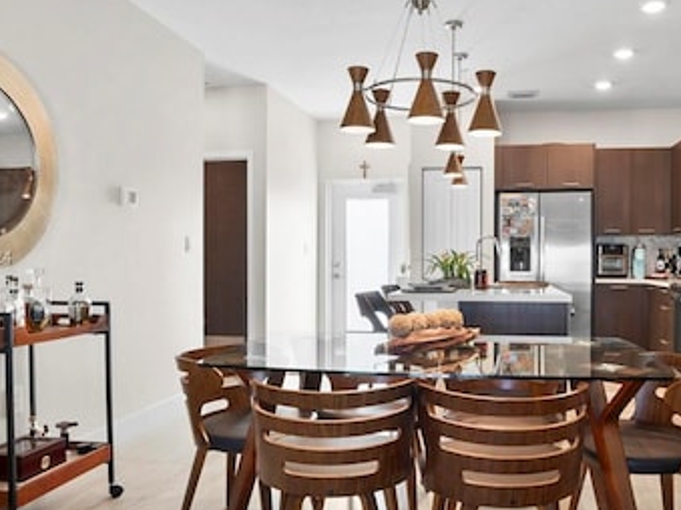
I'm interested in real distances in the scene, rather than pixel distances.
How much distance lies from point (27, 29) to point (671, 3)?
3585 mm

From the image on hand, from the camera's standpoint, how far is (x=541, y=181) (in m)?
7.01

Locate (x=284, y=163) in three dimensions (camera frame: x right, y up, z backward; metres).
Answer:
(-0.54, 0.90, -7.01)

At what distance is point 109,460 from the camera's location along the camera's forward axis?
3376 millimetres

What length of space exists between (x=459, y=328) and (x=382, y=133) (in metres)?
0.95

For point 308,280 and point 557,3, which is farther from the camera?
point 308,280

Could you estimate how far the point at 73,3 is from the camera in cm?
385

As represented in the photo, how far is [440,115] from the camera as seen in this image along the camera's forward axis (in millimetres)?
2842

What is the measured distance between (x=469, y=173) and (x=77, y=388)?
4719mm

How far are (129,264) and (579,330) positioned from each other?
14.6ft

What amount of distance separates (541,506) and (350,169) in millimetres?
6174

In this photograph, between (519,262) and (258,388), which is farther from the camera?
(519,262)

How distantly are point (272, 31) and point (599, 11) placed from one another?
7.10 feet

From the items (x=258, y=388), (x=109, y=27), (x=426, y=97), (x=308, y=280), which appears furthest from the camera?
(x=308, y=280)

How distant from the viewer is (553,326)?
4571 millimetres

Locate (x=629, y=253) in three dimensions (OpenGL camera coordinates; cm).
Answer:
(304, 1, -717)

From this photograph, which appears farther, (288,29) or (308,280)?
(308,280)

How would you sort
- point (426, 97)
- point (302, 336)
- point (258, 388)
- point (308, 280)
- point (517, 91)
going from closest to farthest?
point (258, 388) < point (426, 97) < point (302, 336) < point (517, 91) < point (308, 280)

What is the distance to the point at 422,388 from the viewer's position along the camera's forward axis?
2272 millimetres

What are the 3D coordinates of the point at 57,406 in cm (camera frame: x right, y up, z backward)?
(-144, -78, -375)

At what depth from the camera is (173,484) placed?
3.52 metres

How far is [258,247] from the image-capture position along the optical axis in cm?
664

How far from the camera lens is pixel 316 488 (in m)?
2.11
